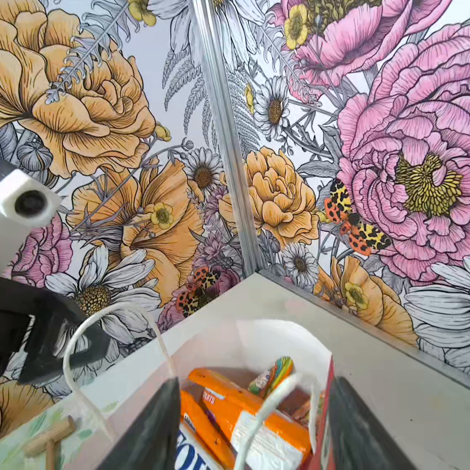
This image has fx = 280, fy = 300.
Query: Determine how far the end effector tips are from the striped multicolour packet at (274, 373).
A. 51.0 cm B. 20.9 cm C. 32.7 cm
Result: B
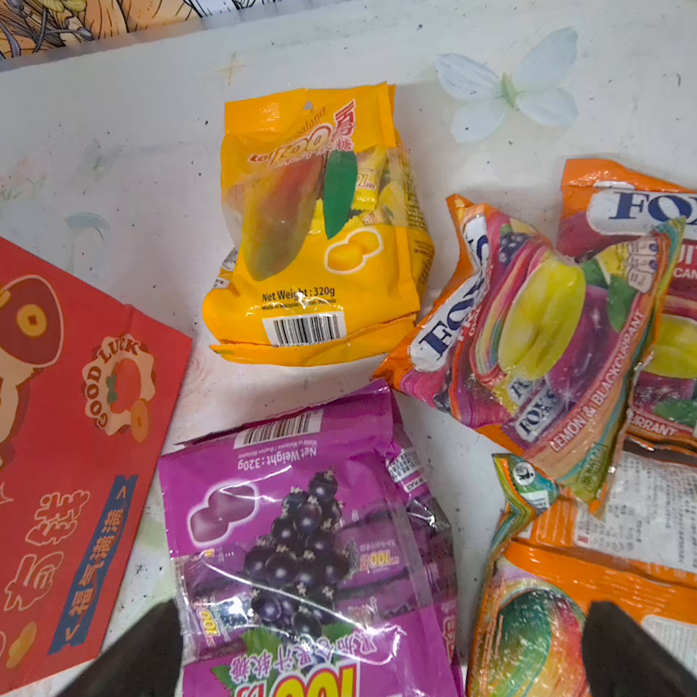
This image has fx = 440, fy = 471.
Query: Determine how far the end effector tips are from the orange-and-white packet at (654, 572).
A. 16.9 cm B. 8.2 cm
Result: A
